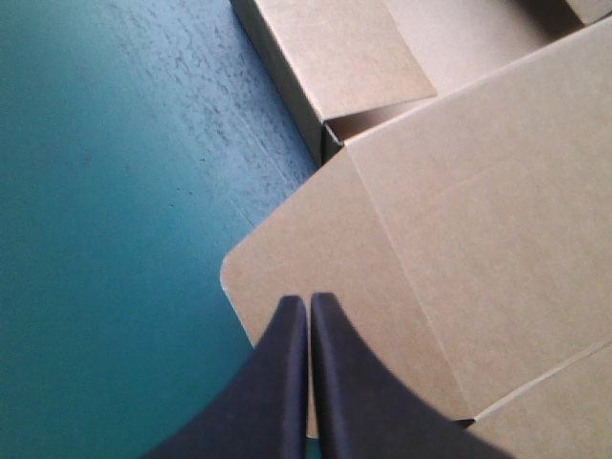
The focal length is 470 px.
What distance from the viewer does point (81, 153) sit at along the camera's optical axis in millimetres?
381

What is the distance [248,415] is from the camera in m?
0.068

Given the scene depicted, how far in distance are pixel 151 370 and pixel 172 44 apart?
0.856 feet

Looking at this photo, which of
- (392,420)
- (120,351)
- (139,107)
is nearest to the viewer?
(392,420)

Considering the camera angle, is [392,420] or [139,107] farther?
[139,107]

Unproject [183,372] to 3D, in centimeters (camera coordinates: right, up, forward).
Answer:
(-8.3, -11.6, 33.2)

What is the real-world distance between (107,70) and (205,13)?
9.5 centimetres

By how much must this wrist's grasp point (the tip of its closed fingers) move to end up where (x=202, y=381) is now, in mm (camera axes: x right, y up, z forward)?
(-70, -90, 209)

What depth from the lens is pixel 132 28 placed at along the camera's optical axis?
16.04 inches

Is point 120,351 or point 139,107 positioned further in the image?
point 139,107

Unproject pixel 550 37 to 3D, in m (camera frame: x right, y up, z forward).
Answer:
(0.196, 0.133, 0.378)

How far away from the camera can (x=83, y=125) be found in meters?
0.387

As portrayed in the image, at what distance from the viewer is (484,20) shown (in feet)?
1.261

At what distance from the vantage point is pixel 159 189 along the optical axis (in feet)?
1.210

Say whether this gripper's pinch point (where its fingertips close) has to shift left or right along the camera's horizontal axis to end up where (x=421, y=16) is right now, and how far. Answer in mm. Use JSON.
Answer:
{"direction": "right", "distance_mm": 95}

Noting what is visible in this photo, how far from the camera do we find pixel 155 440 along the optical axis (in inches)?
12.65

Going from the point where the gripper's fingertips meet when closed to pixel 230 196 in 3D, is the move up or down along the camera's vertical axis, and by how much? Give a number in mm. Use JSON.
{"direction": "up", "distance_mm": 39}

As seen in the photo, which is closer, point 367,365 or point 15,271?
point 367,365

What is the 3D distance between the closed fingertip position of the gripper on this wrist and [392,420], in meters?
0.055

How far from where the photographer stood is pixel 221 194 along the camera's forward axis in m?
0.364

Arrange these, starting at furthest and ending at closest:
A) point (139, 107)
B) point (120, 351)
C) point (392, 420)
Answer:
point (139, 107) → point (120, 351) → point (392, 420)

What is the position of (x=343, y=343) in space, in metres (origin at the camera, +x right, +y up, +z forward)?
(0.008, -0.026, 0.090)

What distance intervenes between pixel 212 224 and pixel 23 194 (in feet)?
0.502

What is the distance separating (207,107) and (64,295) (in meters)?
0.179

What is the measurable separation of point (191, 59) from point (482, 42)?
0.236 meters

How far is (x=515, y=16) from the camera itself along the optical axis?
38.4cm

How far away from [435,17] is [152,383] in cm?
35.3
